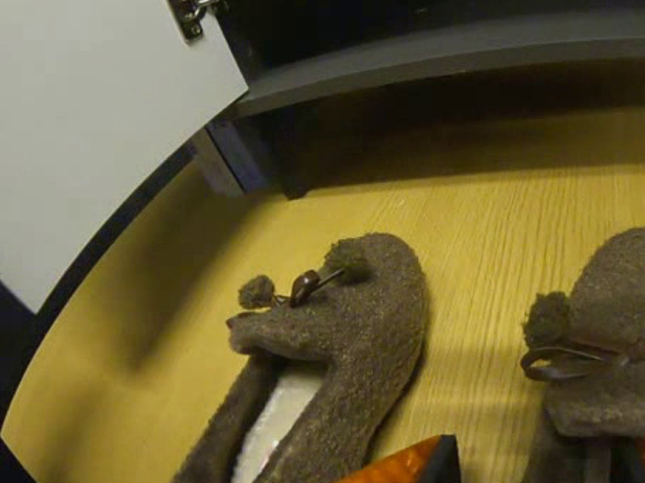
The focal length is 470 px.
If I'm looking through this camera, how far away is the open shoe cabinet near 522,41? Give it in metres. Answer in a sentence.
The camera is separated from the open shoe cabinet near 522,41 by 0.231 m.
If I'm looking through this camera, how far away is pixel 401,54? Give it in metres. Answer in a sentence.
The camera is separated from pixel 401,54 by 0.286 m.
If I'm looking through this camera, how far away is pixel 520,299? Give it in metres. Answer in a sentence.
The camera is separated from pixel 520,299 by 0.233 m.
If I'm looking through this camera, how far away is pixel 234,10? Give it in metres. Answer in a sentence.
The camera is separated from pixel 234,10 by 0.339 m.
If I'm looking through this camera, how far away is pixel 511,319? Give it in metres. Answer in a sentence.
The camera is separated from pixel 511,319 by 0.226 m.
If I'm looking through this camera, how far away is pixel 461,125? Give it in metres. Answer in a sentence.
The camera is separated from pixel 461,125 by 0.416 m.
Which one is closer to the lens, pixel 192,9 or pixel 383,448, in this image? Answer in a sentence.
Of pixel 192,9 and pixel 383,448, the one in front from the camera's view is pixel 383,448.
